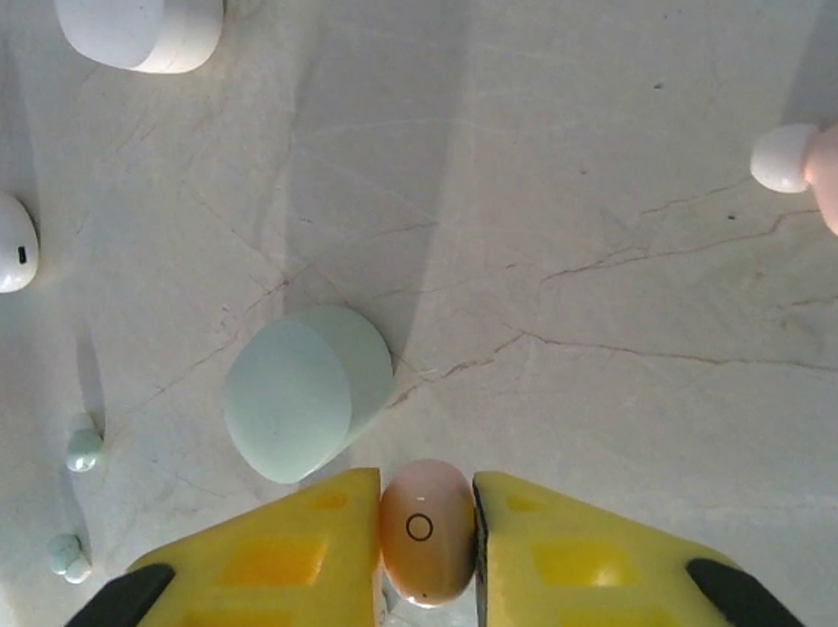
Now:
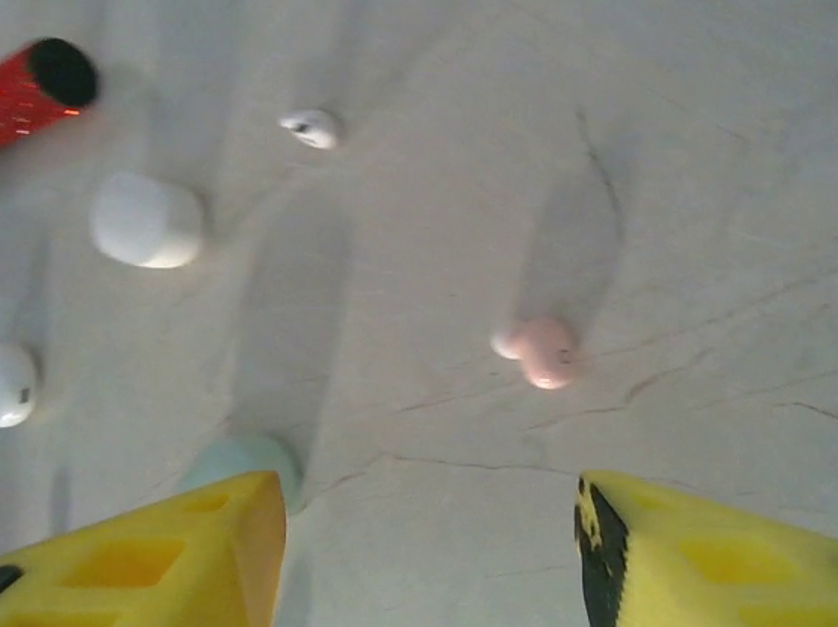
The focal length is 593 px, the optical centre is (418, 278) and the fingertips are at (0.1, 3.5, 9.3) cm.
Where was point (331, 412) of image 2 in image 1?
[439, 276]
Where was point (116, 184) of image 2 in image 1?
out of view
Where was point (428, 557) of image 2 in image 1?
[594, 474]
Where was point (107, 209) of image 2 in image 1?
out of view
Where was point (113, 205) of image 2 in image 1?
out of view
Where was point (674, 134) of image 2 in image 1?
out of view
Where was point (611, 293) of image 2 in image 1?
out of view
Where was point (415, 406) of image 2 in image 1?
[581, 268]
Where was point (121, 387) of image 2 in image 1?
[137, 241]
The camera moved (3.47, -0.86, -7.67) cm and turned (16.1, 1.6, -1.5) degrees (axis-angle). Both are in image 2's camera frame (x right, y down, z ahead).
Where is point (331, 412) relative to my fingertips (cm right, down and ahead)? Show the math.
Same point in image 1: (439, 276)
Lens distortion: small
Corrected for the turn = (439, 276) rotated by (-16.1, -1.6, 1.5) degrees = (421, 447)
Parallax in x = 421 - 331 = 90 px
Pixels from centre = 421 - 418 = 3 px
Depth = (focal length · move right - pixels from centre · move ahead) / parallax = (593 · 3.47 - 3 · (-7.67)) / 90 = (2057.71 - (-23.01)) / 90 = 2080.72 / 90 = 23.1 cm
Right of the camera = (x - centre x) · depth / focal length = (331 - 418) · 23.1 / 593 = -3.4 cm
Down from the camera = (y - centre y) · depth / focal length = (412 - 278) · 23.1 / 593 = 5.2 cm
From the fingertips = (right, down, depth) - fingertips = (-3.4, 5.2, 23.1) - (0.1, 3.5, 9.3) = (-3.5, 1.7, 13.8) cm
Between the fingers? no
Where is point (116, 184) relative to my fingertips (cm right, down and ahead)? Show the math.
Same point in image 1: out of view, so can't triangulate
Depth ≈ 27.1 cm
Right of the camera = (x - centre x) · depth / focal length = (116 - 418) · 27.1 / 593 = -13.8 cm
Down from the camera = (y - centre y) · depth / focal length = (184 - 278) · 27.1 / 593 = -4.3 cm
From the fingertips = (right, down, depth) - fingertips = (-13.8, -4.3, 27.1) - (0.1, 3.5, 9.3) = (-13.9, -7.8, 17.8) cm
Between the fingers? no
